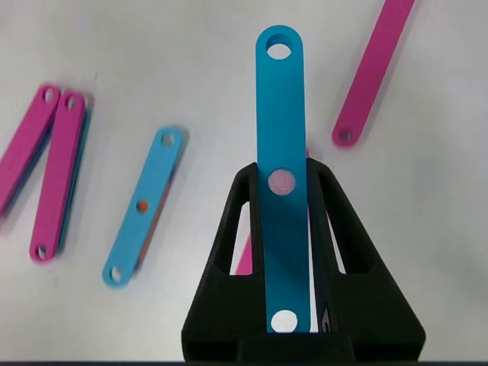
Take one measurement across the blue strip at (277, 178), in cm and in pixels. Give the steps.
Actual size ~ 1.8 cm
Edge pixels: (258, 179), (306, 178)
Apparent size = sqrt((306 - 258)**2 + (179 - 178)**2) = 48 px
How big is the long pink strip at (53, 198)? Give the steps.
Actual size ~ 12.7 cm
Edge pixels: (41, 261), (74, 92)
Apparent size = sqrt((74 - 41)**2 + (261 - 92)**2) = 172 px
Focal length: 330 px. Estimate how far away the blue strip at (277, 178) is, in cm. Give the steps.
Distance from the camera = focal length * actual size / apparent size = 330 * 1.8 / 48 = 12.4 cm
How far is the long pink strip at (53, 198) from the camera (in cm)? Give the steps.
Distance from the camera = focal length * actual size / apparent size = 330 * 12.7 / 172 = 24.4 cm
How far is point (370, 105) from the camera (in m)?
0.220
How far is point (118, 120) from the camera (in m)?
0.250
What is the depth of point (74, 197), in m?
0.251
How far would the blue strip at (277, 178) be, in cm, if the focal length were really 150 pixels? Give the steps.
Distance from the camera = focal length * actual size / apparent size = 150 * 1.8 / 48 = 5.6 cm
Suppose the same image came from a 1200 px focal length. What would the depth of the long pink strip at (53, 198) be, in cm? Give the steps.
Distance from the camera = focal length * actual size / apparent size = 1200 * 12.7 / 172 = 88.6 cm
